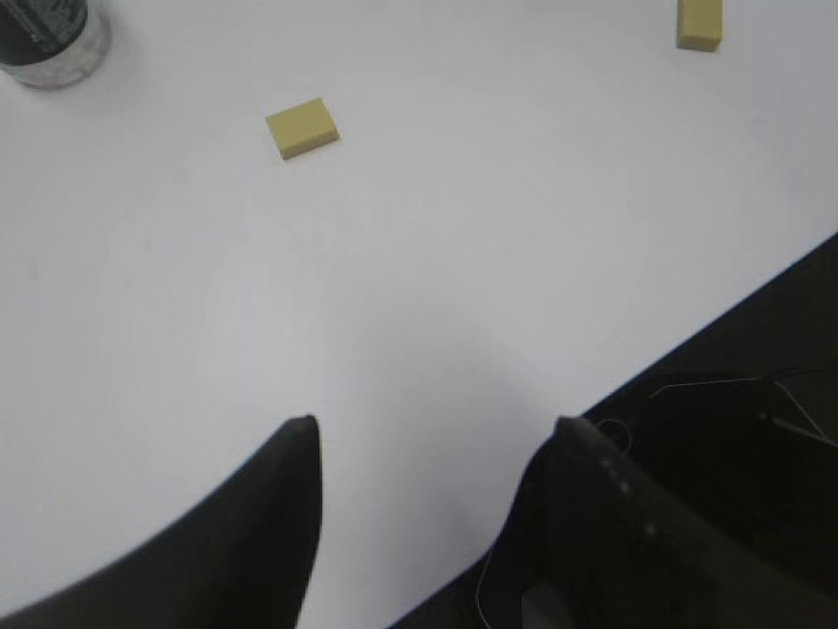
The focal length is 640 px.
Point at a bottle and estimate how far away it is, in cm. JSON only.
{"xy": [54, 39], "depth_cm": 32.2}
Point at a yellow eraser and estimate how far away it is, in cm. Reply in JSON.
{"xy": [304, 127], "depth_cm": 33.6}
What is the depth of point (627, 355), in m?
0.311
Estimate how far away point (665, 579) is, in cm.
7.0
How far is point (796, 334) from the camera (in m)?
1.030
